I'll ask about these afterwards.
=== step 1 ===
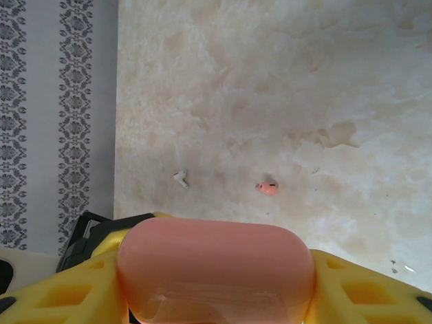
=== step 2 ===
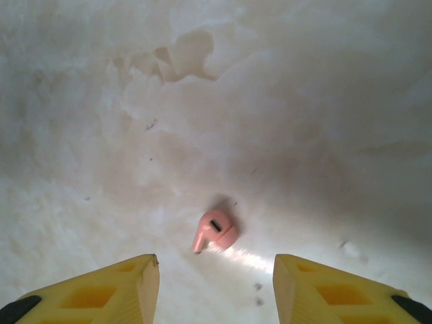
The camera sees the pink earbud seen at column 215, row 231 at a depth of 14.1 centimeters.
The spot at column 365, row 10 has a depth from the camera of 10.9 centimeters.
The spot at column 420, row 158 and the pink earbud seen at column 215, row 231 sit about 9.6 centimeters from each other.
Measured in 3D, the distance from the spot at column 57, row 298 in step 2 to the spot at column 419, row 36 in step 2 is 14.3 centimeters.
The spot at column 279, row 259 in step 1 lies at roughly 7.4 centimeters from the camera.
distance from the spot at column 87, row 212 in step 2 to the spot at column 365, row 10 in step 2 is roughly 20.9 centimeters
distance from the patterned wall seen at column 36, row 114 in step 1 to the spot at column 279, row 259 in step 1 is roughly 66.5 centimeters
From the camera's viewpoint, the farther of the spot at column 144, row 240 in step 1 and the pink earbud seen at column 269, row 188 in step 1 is the pink earbud seen at column 269, row 188 in step 1.
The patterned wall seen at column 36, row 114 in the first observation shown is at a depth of 58.2 centimeters.
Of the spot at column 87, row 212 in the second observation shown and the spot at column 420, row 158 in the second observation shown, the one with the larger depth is the spot at column 87, row 212 in the second observation shown.
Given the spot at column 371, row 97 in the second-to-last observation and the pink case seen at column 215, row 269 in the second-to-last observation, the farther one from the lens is the spot at column 371, row 97 in the second-to-last observation.
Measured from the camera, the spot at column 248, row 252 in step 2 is 14.2 centimeters away.
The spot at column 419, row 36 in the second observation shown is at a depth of 10.1 centimeters.
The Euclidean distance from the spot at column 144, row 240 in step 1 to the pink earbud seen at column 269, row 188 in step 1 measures 26.9 centimeters.
